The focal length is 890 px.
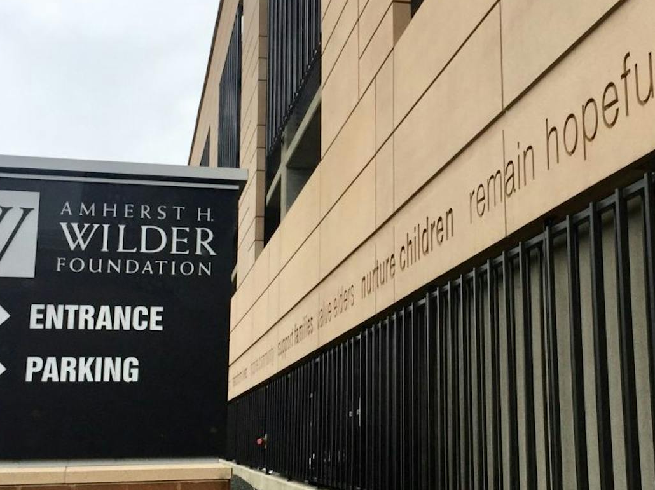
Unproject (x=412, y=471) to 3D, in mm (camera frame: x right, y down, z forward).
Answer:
(863, 2301, 8998)

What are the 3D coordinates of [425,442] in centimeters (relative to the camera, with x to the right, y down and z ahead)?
(96, 194, 871)

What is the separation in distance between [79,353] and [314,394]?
874 cm

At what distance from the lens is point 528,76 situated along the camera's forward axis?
22.6 ft

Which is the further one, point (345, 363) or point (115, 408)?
point (345, 363)

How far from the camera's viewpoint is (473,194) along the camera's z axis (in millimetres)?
7887

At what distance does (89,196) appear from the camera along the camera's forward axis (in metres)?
5.87

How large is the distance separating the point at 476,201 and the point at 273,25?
14065mm

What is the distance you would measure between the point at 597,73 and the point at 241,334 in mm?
19873

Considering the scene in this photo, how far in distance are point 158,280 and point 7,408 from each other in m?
1.25

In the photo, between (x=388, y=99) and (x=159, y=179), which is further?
(x=388, y=99)

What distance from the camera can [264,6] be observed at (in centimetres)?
2230

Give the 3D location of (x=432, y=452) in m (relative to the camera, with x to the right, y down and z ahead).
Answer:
(1.00, 1.98, 8.42)

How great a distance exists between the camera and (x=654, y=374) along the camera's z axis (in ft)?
16.6

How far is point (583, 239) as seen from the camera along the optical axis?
6.27 metres

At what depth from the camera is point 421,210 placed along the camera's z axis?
9.31 meters

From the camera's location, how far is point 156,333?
19.1 ft

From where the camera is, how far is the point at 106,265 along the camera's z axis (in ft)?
19.1

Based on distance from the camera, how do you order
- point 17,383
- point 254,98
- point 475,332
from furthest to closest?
point 254,98 > point 475,332 > point 17,383

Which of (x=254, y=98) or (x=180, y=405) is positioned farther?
(x=254, y=98)

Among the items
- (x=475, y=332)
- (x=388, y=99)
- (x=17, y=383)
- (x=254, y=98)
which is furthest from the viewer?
(x=254, y=98)

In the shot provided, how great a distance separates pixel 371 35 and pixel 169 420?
23.7 feet

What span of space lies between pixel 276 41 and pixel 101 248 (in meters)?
15.1
